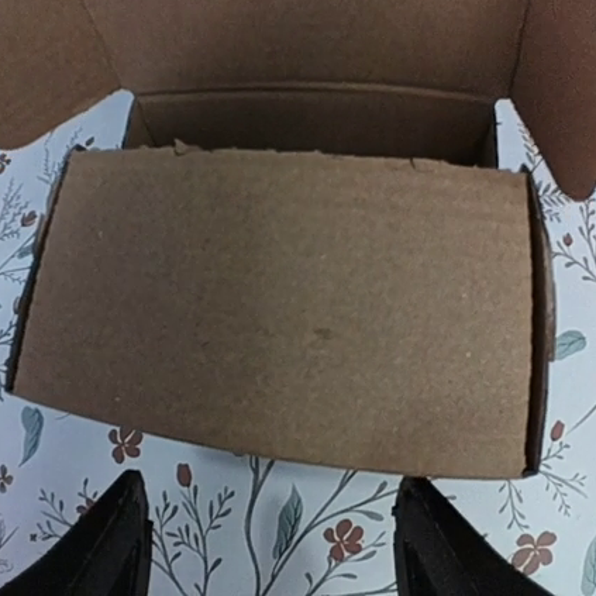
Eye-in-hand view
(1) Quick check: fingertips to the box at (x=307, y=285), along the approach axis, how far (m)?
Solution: Approximately 0.017 m
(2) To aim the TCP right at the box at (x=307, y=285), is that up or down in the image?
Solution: Up
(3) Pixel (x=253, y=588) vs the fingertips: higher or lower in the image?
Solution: Lower
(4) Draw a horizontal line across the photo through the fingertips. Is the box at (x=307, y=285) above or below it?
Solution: Above
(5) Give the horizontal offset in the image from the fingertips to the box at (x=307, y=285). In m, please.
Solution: Right 0.007 m
